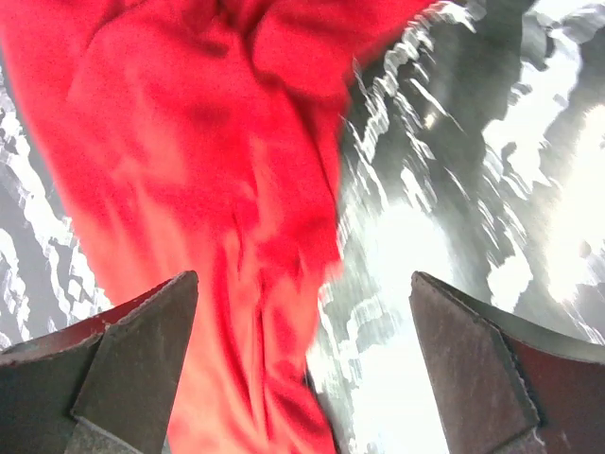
From this vantage point, how far off is point <161, 225>? (in mm) Tell me briefly.

Close to 238 millimeters.

Is point <195, 216> or is point <394, 15> the farther one from the camera? Tell me briefly.

Point <195, 216> is the farther one.

point <209, 134> further than 400 millimeters from cam

No.

How far back from the lens is point <123, 14>? (in mm) Tell me briefly.

Approximately 177 millimeters.

Work out how far point <462, 367> is from the camera's viewpoint. (in mm) Tell me briefly.

Around 101 millimeters.

Distance from point <195, 216> to point <394, 15>? (in mm) Tell me briefly.

They're about 152 millimeters apart.

Depth of point <424, 169> from the viewer? (in mm) Tell me briefly.

It's 203 millimeters away.

